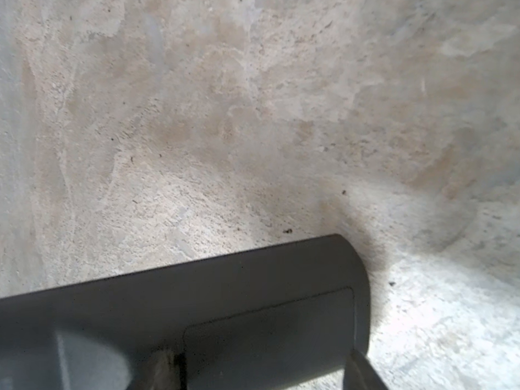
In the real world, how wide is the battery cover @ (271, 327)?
2.4 centimetres
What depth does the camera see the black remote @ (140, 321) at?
9.6 centimetres
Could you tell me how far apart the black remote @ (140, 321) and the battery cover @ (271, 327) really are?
3.6 centimetres
